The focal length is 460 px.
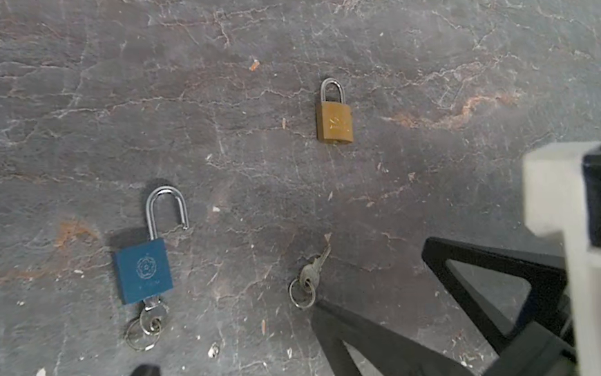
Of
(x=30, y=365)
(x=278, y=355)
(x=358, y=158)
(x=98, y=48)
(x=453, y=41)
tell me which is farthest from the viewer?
(x=453, y=41)

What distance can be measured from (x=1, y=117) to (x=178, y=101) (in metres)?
0.088

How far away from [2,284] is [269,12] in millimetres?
210

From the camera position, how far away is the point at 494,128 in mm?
413

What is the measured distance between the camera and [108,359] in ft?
0.734

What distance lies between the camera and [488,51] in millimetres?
428

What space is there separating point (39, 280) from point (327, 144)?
183mm

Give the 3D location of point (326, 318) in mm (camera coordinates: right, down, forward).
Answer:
(11, 55, 223)

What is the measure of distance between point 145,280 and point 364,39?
0.744ft

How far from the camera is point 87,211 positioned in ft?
0.742

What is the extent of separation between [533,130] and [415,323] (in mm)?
229

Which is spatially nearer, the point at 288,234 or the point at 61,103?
the point at 61,103

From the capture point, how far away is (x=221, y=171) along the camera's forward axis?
26.7 cm

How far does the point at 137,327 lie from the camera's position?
23.2 centimetres

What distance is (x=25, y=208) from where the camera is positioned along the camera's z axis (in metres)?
0.212

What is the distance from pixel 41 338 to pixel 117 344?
0.110 ft

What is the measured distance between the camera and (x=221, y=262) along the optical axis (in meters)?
0.260

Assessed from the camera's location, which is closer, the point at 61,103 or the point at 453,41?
the point at 61,103

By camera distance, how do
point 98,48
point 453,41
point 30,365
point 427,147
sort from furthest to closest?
1. point 453,41
2. point 427,147
3. point 98,48
4. point 30,365

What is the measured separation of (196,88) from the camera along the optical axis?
266 millimetres

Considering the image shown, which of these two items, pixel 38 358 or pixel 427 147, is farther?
pixel 427 147

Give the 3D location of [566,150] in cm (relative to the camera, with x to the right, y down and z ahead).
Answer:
(9.4, -1.4, 16.8)

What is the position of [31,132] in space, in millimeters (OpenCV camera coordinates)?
(-130, -26, 216)
